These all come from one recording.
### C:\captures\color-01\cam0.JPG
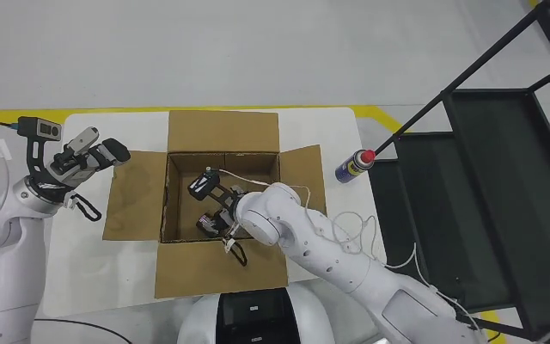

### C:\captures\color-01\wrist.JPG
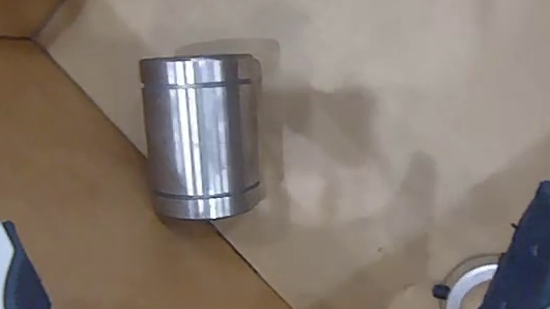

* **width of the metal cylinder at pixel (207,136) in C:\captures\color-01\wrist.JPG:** 51 mm.
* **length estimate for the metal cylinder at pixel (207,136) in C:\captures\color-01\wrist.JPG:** 73 mm.
